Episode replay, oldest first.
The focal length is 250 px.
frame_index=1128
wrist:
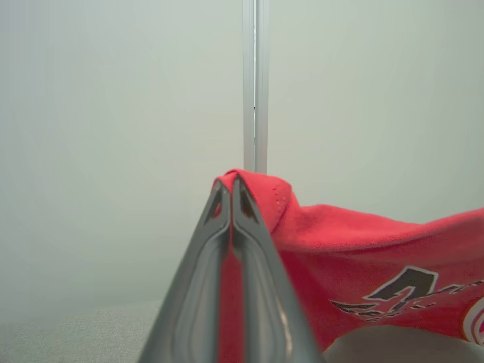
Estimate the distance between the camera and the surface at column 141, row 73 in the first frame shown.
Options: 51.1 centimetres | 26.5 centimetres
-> 51.1 centimetres
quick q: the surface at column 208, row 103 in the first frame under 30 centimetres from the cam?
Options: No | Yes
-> No
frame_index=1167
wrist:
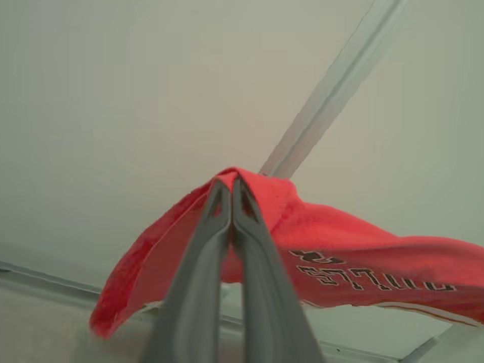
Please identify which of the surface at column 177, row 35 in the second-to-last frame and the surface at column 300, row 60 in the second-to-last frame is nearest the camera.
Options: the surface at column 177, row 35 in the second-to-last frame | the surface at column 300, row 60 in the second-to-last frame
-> the surface at column 177, row 35 in the second-to-last frame
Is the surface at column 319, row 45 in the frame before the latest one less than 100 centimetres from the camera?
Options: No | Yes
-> Yes
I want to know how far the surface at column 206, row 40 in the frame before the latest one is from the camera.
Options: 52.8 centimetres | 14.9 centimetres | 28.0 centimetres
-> 52.8 centimetres
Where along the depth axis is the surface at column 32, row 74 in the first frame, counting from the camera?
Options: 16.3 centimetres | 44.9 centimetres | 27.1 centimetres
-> 44.9 centimetres
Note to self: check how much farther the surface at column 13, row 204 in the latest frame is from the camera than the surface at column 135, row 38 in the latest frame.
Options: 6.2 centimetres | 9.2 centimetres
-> 6.2 centimetres
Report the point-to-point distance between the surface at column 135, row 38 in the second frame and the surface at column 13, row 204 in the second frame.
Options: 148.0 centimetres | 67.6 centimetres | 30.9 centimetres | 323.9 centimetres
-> 30.9 centimetres
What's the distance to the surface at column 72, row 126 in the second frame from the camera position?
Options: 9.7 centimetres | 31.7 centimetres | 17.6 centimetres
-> 31.7 centimetres
